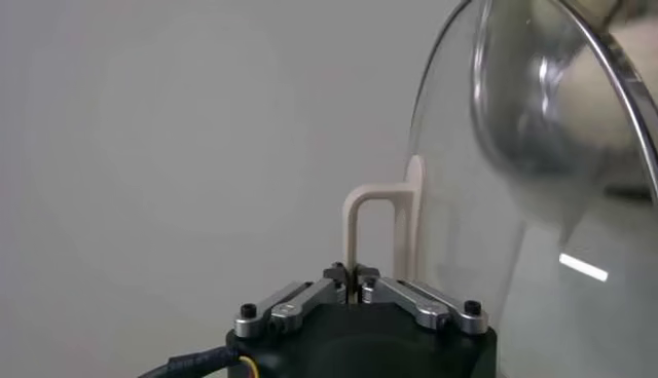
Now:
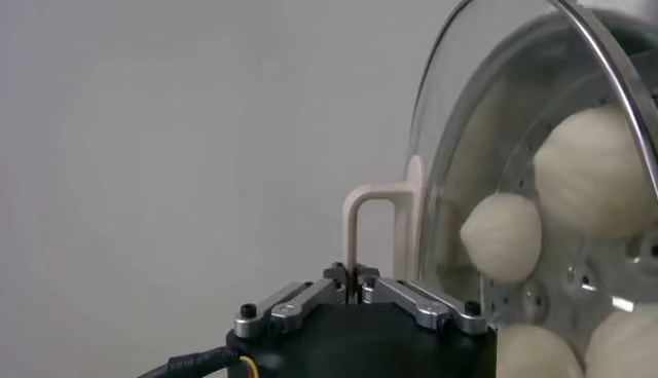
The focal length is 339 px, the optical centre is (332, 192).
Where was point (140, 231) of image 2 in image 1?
[174, 96]
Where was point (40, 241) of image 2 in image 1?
[77, 112]
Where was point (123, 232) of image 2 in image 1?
[157, 98]
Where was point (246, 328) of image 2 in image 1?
on the gripper
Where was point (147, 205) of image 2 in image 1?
[179, 68]
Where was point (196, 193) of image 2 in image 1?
[229, 51]
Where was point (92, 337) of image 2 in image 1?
[133, 211]
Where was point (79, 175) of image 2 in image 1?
[109, 37]
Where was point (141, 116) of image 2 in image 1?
out of view
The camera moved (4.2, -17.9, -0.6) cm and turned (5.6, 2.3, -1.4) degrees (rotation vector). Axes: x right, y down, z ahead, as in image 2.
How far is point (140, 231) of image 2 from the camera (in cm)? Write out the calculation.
Same point in image 1: (174, 96)
Lens distortion: small
Without the rotation = (174, 96) rotated by (-5.6, -2.3, 1.4) degrees = (163, 125)
Parallax in y = 125 − 231 = -106 px
Pixels from centre = 125 − 192 = -67 px
Depth = (focal length × move down − pixels from centre × move ahead) ÷ parallax = (339 × (-17.9) − (-67) × (-0.6)) ÷ (-106) = (-6068.1 − 40.2) ÷ (-106) = -6108.3 ÷ (-106) = 57.6 cm
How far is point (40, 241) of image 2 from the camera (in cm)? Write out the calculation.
Same point in image 1: (77, 112)
Lens distortion: small
Without the rotation = (77, 112) rotated by (-5.6, -2.3, 1.4) degrees = (62, 138)
Parallax in y = 138 − 241 = -103 px
Pixels from centre = 138 − 192 = -54 px
Depth = (focal length × move down − pixels from centre × move ahead) ÷ parallax = (339 × (-17.9) − (-54) × (-0.6)) ÷ (-103) = (-6068.1 − 32.4) ÷ (-103) = -6100.5 ÷ (-103) = 59.2 cm
